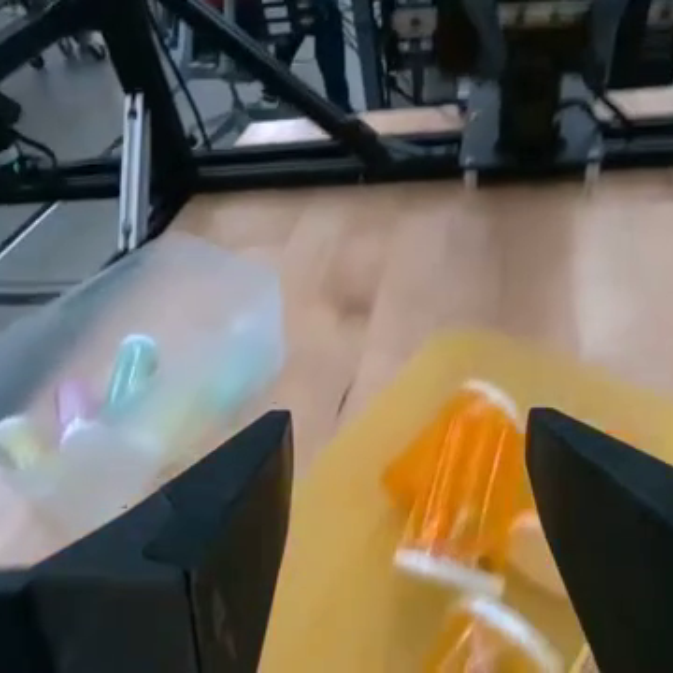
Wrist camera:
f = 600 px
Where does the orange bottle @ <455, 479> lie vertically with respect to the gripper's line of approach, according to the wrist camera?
3.9 inches down
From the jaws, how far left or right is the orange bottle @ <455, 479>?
1.1 inches right
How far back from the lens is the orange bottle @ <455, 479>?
10.6 inches
